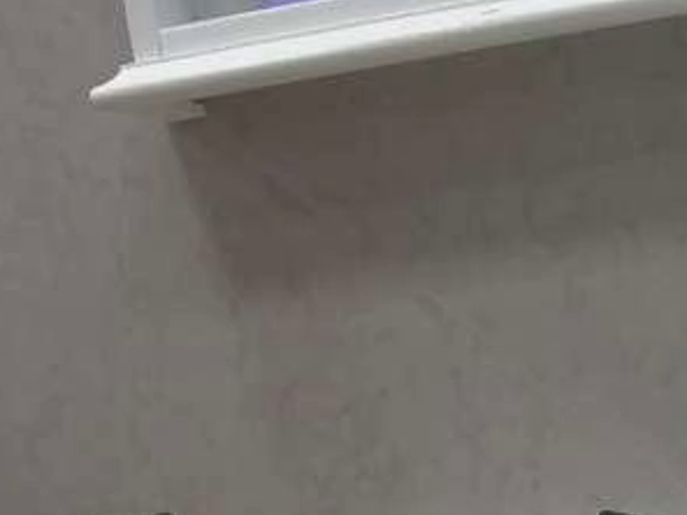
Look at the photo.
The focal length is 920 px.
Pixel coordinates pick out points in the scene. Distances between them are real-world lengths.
Q1. Checking: how far is the point at [205, 409] from the point at [158, 26]?
A1. 27 centimeters

Q2. Find the depth of the point at [230, 444].
A2. 65 centimeters

Q3. How far apart, point to point, are the point at [135, 247] and the point at [100, 458]?
A3. 16 centimeters

Q4. Could you work out the distance between the point at [205, 421] and the point at [302, 472]?
A4. 8 centimeters

Q5. Give me the depth of the point at [135, 247].
A5. 65 centimeters

